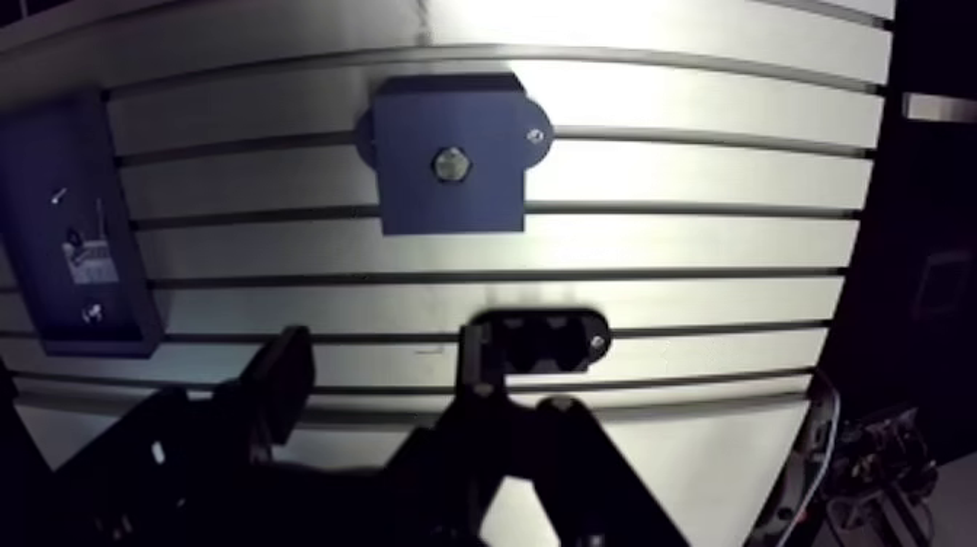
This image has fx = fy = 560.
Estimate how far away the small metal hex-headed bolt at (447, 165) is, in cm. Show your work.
Real span ~ 1.8 cm
Edge pixels: (433, 165), (471, 165)
Apparent span = 471 - 433 = 38 px
Distance from the camera = focal length * real span / apparent span = 560 * 1.8 / 38 = 26.5 cm
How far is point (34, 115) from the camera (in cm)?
29.8
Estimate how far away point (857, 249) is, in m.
1.431
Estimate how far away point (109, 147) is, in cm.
31.7
